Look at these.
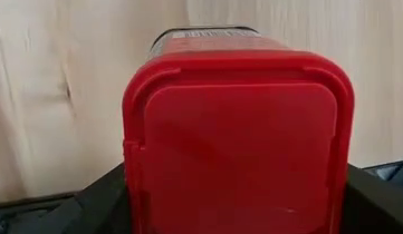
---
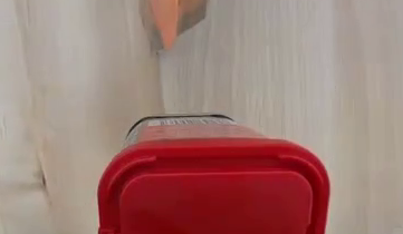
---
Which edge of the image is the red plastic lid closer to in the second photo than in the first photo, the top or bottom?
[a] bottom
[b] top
a
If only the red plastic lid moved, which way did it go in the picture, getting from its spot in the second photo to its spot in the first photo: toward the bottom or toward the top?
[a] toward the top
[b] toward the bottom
a
